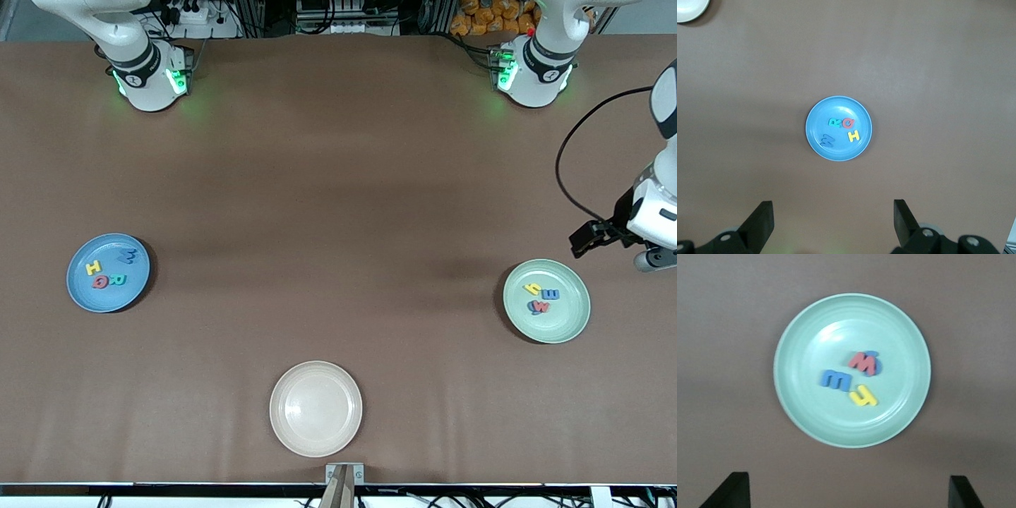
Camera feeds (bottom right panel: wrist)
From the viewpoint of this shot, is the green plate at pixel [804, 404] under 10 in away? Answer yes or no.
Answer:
no
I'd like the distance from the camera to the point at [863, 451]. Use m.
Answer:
0.474 m
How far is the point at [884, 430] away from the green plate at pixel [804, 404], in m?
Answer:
0.113 m
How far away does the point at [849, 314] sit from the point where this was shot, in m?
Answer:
0.446 m
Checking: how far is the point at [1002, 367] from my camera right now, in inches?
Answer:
17.6 in
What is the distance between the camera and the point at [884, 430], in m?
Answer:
0.450 m
